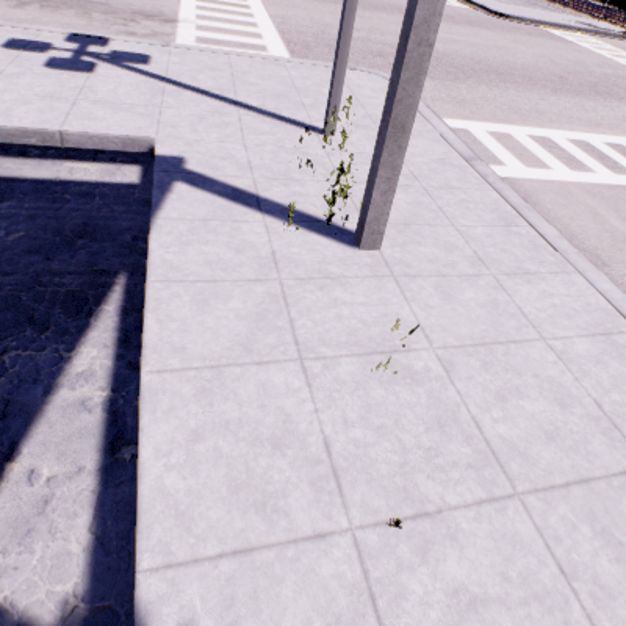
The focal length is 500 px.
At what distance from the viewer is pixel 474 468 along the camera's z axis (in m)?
3.70

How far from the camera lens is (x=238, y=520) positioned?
3.21 meters

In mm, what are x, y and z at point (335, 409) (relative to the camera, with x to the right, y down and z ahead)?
(187, 729, 3939)

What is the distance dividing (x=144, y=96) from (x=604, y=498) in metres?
8.48

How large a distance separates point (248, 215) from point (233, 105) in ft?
12.3

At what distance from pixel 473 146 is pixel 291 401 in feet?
25.7

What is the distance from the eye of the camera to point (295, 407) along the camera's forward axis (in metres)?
3.90

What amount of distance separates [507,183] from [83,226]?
6.61 metres

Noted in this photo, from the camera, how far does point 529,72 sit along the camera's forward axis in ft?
53.0

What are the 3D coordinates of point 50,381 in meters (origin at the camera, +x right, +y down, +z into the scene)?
(-2.35, 0.59, 4.74)

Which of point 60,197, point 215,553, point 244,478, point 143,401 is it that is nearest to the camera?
point 215,553

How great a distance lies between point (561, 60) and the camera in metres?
19.1

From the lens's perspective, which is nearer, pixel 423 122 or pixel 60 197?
pixel 60 197

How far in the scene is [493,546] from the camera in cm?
328

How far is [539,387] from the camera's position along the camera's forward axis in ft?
14.5

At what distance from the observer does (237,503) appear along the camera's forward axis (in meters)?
3.29

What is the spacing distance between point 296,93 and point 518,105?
6603mm

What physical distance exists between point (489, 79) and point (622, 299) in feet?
37.4

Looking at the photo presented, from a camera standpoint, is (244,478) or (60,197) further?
(60,197)

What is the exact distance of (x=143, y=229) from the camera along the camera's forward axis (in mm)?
6472

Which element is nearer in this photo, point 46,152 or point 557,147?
point 46,152

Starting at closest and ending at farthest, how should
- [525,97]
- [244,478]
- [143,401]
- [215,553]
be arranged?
[215,553], [244,478], [143,401], [525,97]

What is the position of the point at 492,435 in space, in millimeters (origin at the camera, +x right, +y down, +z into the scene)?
(1417, 951, 3946)
